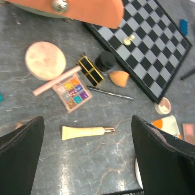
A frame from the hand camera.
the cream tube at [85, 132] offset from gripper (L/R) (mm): 6 to the left
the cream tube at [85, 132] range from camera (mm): 388
